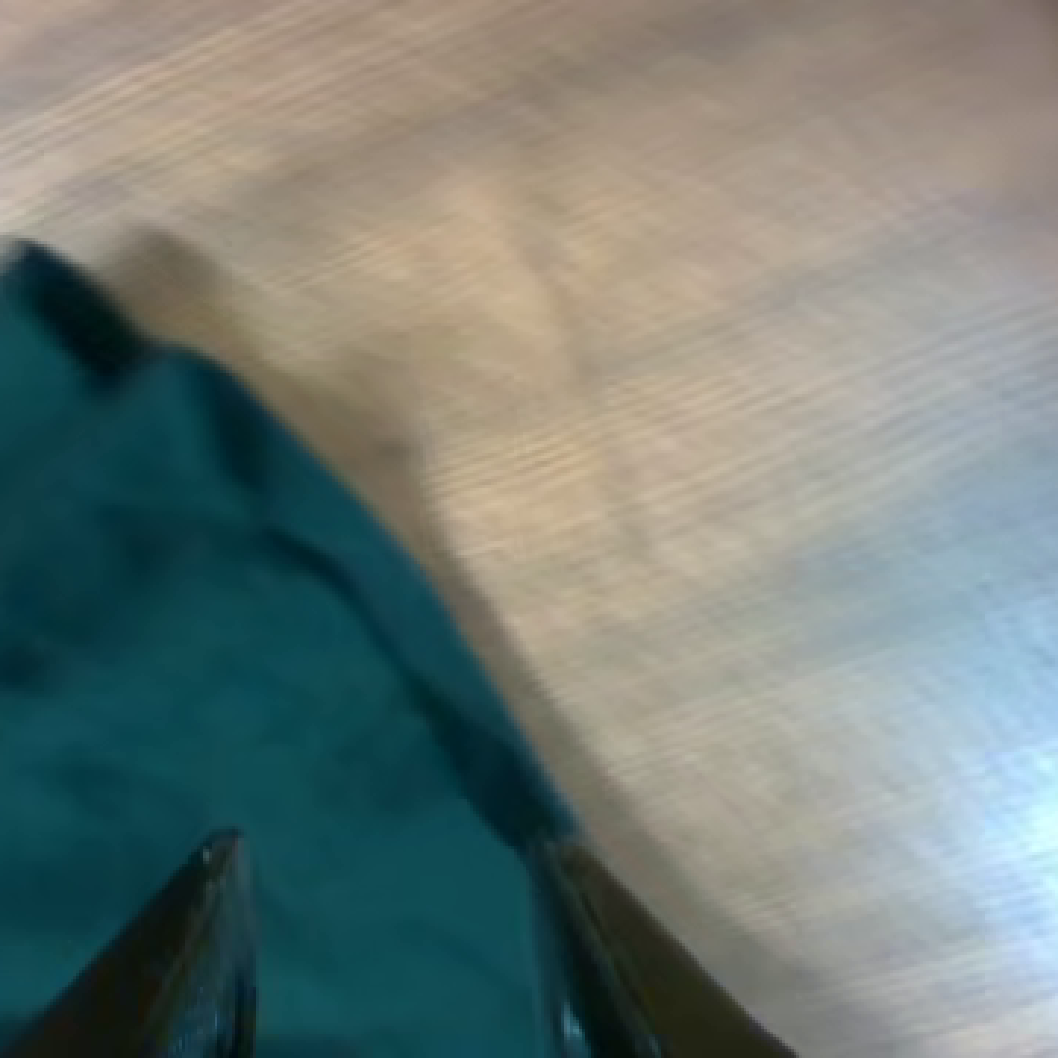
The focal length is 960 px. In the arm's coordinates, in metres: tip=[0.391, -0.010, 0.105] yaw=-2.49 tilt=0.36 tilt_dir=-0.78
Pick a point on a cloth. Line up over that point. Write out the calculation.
Cloth: at (63, 642)
Where the gripper would land: (440, 648)
Error right in the picture ≈ -0.085 m
Error up in the picture ≈ -0.001 m
Picture right, in the arm's axes = (cos(yaw), sin(yaw)) = (cos(-2.49), sin(-2.49)) = (-0.795, -0.606)
Picture up, in the arm's axes = (-sin(yaw), cos(yaw)) = (0.606, -0.795)
Move = error right × picture right + error up × picture up = -0.085 × (-0.795, -0.606) + (-0.001) × (0.606, -0.795) = (0.067, 0.052) m
New position = tip + move = (0.391, -0.010) + (0.067, 0.052) = (0.458, 0.042) m
Length of the move = √(0.067² + 0.052²) = 0.085 m
Lined up to begin with (within 0.02 m)? 0.085 ≥ 0.02, so no
